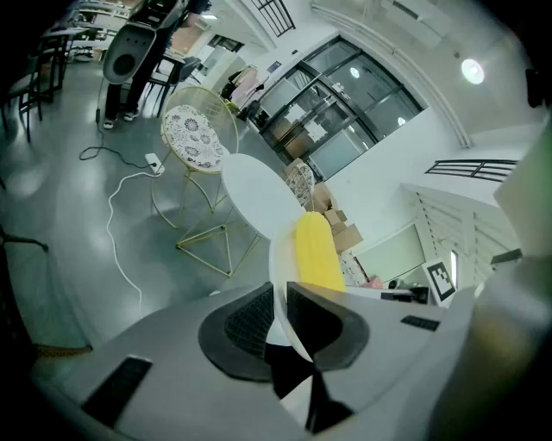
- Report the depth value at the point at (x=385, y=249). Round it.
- Estimated at 11 ft.
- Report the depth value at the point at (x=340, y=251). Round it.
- Estimated at 11 ft.
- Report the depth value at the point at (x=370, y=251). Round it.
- Estimated at 11 ft.
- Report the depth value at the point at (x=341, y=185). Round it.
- Estimated at 11 ft.
